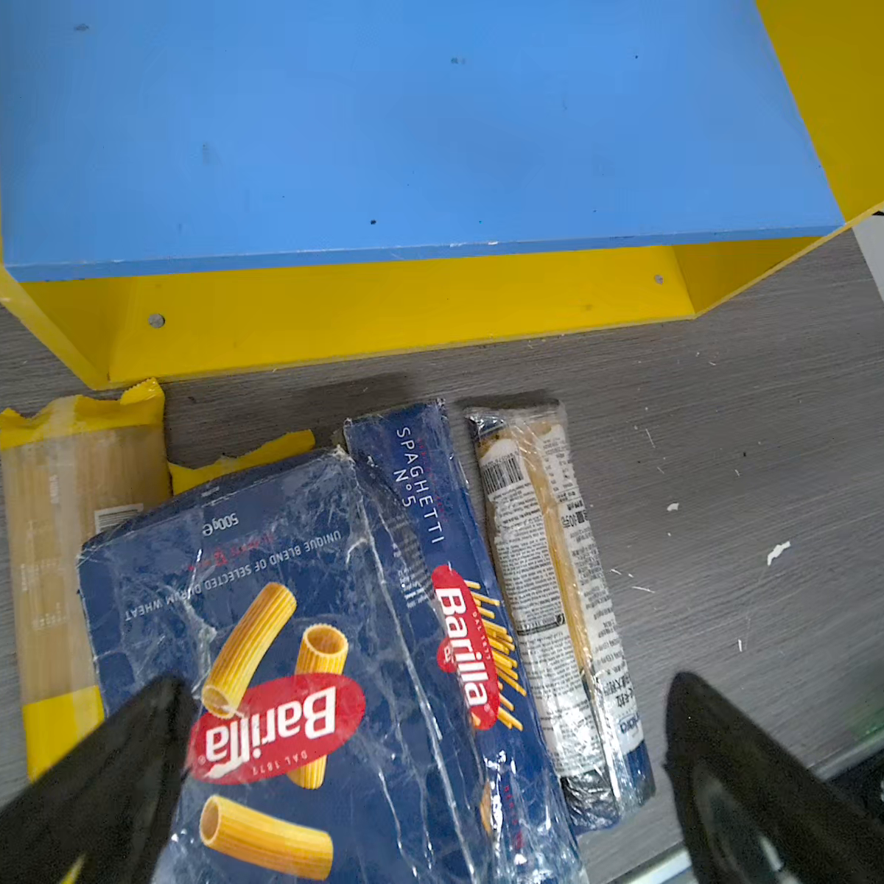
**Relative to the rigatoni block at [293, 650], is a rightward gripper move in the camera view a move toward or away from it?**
away from

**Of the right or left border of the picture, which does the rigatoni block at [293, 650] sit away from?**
right

